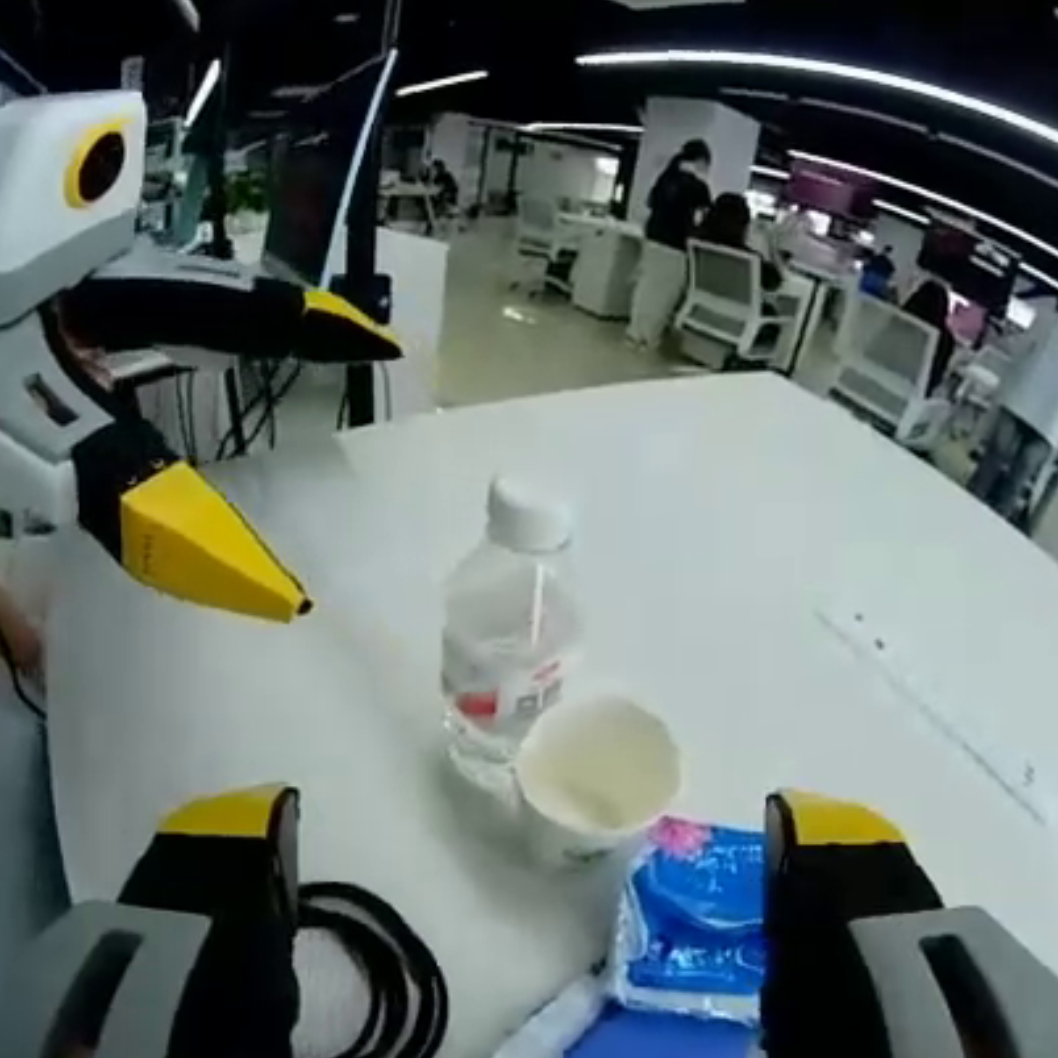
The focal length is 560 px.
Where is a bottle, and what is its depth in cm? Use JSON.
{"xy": [514, 622], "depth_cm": 21.6}
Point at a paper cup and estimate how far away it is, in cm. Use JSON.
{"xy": [596, 761], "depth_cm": 22.5}
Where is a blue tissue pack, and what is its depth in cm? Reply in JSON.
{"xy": [690, 951], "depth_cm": 20.0}
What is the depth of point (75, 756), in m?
0.24
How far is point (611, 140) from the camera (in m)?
4.56
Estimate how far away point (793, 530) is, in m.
0.54
